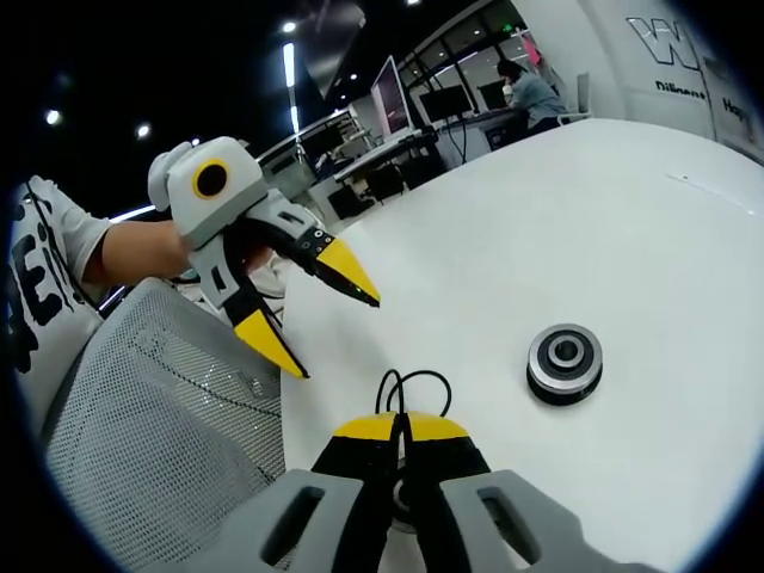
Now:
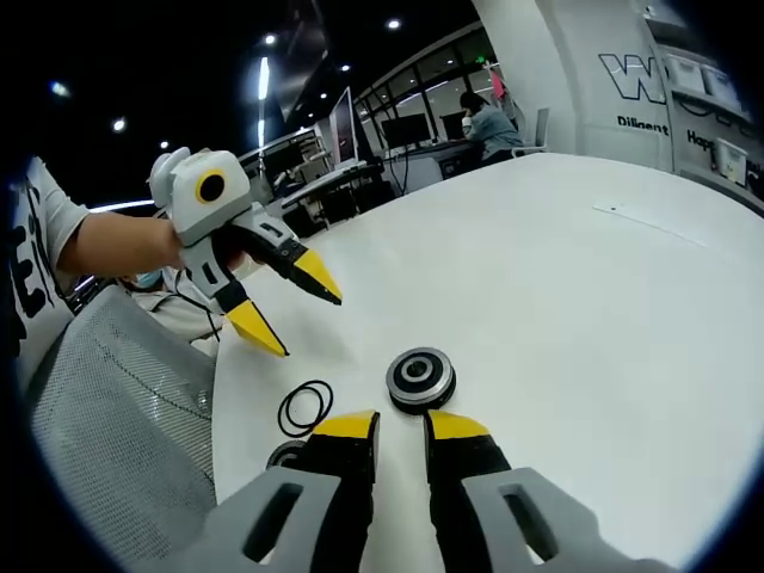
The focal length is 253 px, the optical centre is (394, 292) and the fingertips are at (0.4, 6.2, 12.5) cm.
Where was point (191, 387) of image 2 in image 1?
[245, 376]
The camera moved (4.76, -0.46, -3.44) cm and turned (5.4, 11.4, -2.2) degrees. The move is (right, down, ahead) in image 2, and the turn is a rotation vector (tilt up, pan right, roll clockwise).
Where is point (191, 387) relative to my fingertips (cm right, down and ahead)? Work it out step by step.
In image 1: (245, 376)
Lens distortion: too large to triangulate
Depth: about 21.1 cm
Right of the camera: about -24.1 cm
Down from the camera: about 11.3 cm
Offset = (right, down, depth) - fingertips = (-24.1, 11.3, 21.1) - (0.4, 6.2, 12.5) = (-24.5, 5.1, 8.6) cm
If I closed now, would that point be between the fingertips? no
